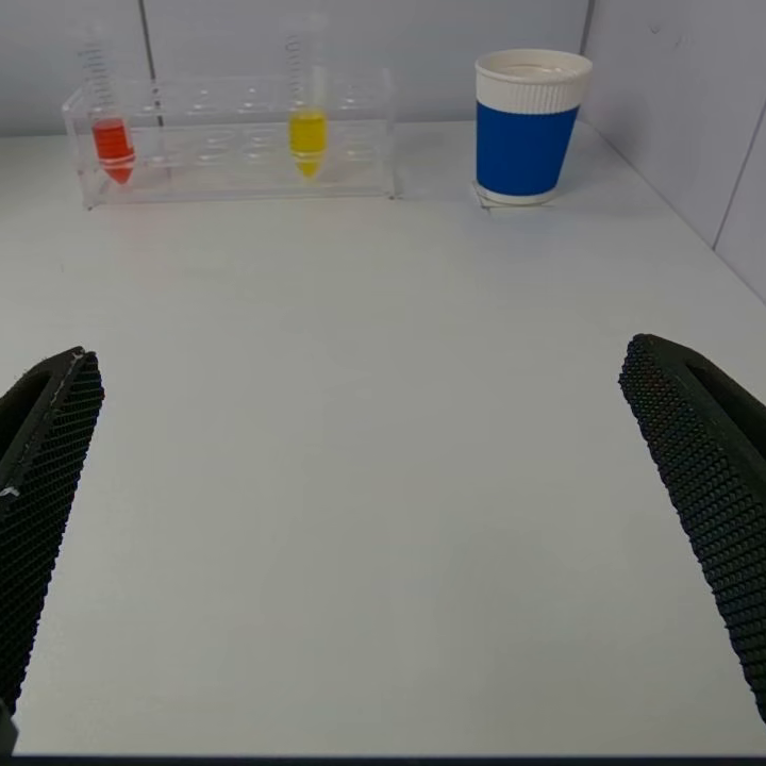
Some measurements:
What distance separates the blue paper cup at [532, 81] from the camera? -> 44.0cm.
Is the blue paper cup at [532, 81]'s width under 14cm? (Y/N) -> Y.
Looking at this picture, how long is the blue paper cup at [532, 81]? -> 10.7cm.
